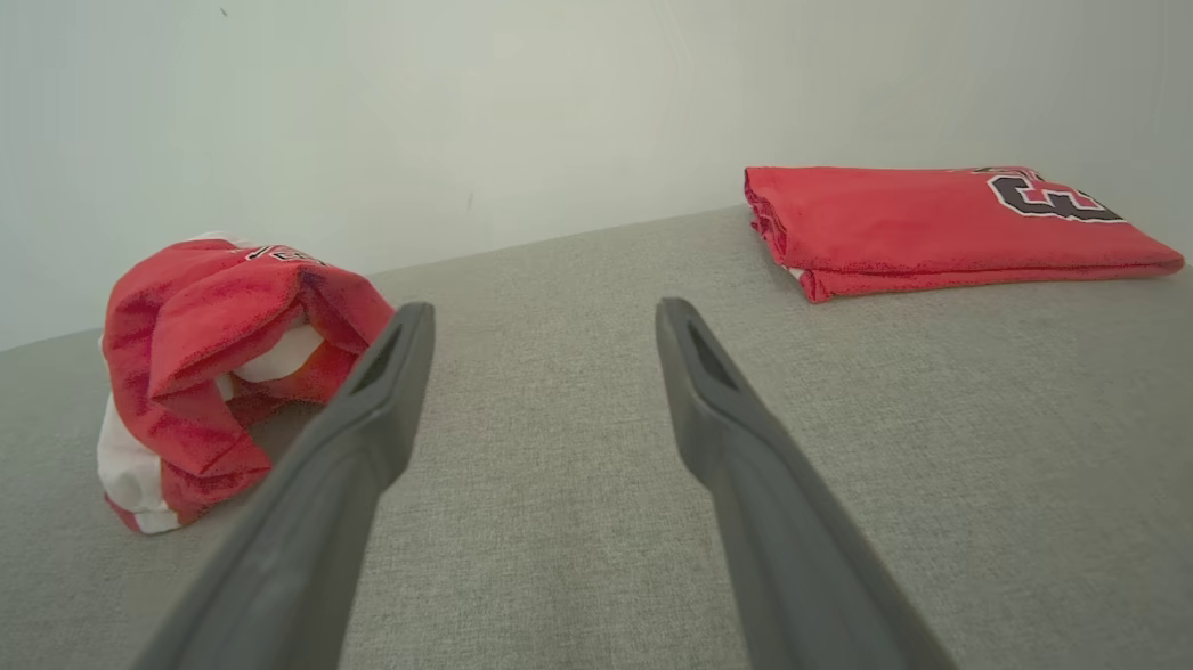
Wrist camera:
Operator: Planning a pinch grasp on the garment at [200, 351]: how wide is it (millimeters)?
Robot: The garment at [200, 351]: about 136 mm.
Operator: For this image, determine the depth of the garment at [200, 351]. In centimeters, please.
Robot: Close to 21.9 cm.
